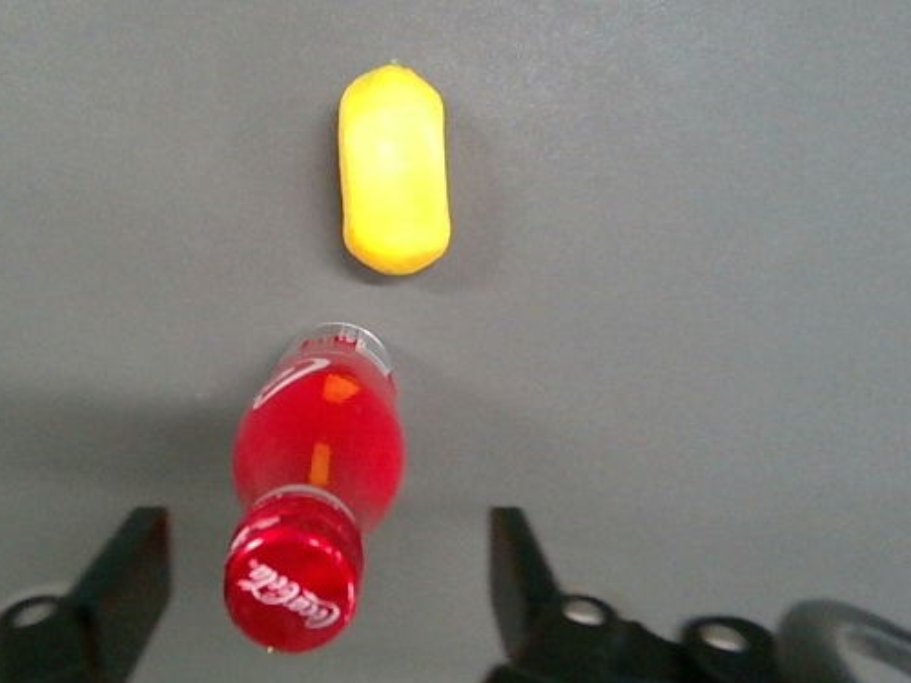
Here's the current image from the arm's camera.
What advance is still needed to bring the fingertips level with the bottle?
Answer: 27 millimeters
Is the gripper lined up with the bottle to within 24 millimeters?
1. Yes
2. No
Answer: 1.
